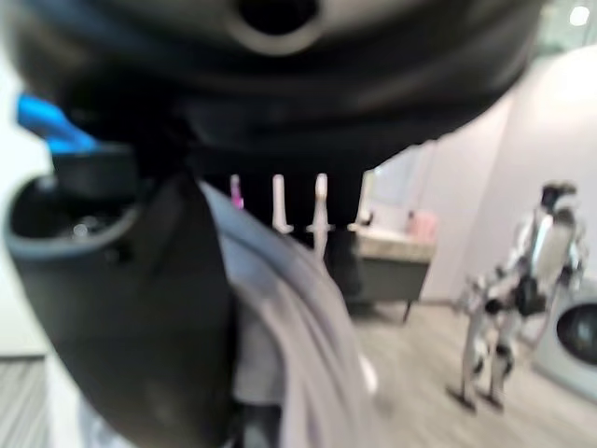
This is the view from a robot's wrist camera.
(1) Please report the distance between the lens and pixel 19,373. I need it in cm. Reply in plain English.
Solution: Around 106.3cm.
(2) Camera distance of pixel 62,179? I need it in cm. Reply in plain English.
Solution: Roughly 5.4cm.
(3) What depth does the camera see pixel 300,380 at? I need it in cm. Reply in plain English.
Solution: Approximately 8.1cm.
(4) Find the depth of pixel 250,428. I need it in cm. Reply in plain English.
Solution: Looks like 8.5cm.
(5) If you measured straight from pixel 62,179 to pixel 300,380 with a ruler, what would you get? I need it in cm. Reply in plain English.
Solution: They're about 7.5cm apart.
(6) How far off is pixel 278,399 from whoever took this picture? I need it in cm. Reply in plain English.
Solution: It's 8.1cm away.
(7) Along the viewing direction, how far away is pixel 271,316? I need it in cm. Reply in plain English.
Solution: Roughly 8.0cm.
